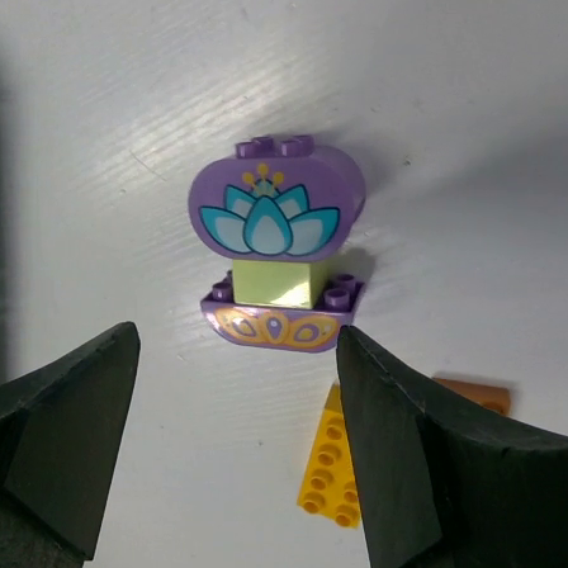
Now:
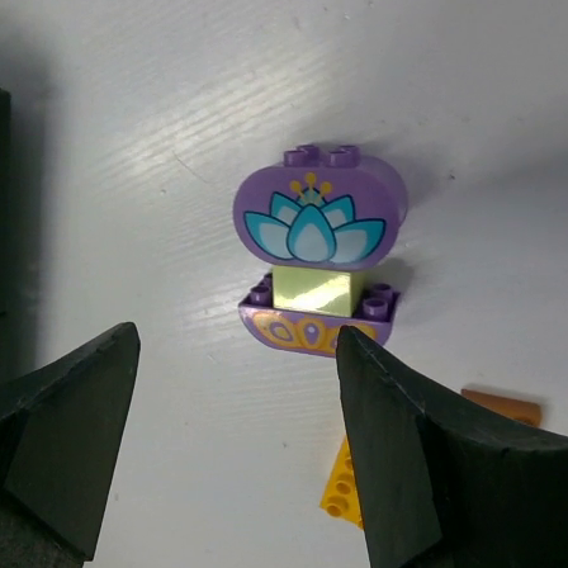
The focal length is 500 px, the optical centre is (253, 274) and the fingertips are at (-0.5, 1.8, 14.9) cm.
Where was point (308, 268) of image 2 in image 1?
[266, 261]
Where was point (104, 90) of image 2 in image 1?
[57, 91]
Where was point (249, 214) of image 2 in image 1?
[204, 209]
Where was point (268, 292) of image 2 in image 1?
[229, 288]
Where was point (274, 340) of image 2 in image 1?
[238, 336]
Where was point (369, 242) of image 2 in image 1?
[325, 232]
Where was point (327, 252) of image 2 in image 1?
[284, 244]
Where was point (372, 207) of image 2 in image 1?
[325, 195]
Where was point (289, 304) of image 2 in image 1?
[250, 299]
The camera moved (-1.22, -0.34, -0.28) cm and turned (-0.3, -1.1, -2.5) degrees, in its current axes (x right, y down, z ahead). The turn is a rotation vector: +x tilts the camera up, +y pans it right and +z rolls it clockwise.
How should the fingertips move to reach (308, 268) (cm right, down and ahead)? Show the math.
Match in image 1: (266, 261)
Lens distortion: small
With the camera's turn undone = (266, 261) rotated by (0.3, 1.1, 2.5) degrees = (276, 259)
Parallax in x = 276 - 308 = -32 px
Pixels from centre = 276 - 253 = 23 px
Depth = (focal length * move right - pixels from centre * move ahead) / parallax = (500 * (-1.22) - 23 * (-0.28)) / (-32) = (-610 - (-6.44)) / (-32) = -603.56 / (-32) = 18.9 cm
Right of the camera = (x - centre x) * depth / focal length = (308 - 253) * 18.9 / 500 = 2.1 cm
Down from the camera = (y - centre y) * depth / focal length = (268 - 274) * 18.9 / 500 = -0.2 cm
From the fingertips = (right, down, depth) - fingertips = (2.1, -0.2, 18.9) - (-0.5, 1.8, 14.9) = (2.6, -2.0, 4.0) cm
Between the fingers? no
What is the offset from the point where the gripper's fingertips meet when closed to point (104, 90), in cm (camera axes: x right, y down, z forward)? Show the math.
Match in image 1: (57, 91)
Lens distortion: small
With the camera's turn undone = (57, 91) rotated by (0.3, 1.1, 2.5) degrees = (76, 81)
Parallax in x = 76 - 104 = -28 px
Pixels from centre = 76 - 253 = -177 px
Depth = (focal length * move right - pixels from centre * move ahead) / parallax = (500 * (-1.22) - (-177) * (-0.28)) / (-28) = (-610 - 49.56) / (-28) = -659.56 / (-28) = 23.6 cm
Right of the camera = (x - centre x) * depth / focal length = (104 - 253) * 23.6 / 500 = -7.0 cm
Down from the camera = (y - centre y) * depth / focal length = (90 - 274) * 23.6 / 500 = -8.7 cm
From the fingertips = (right, down, depth) - fingertips = (-7.0, -8.7, 23.6) - (-0.5, 1.8, 14.9) = (-6.5, -10.5, 8.7) cm
Between the fingers? no
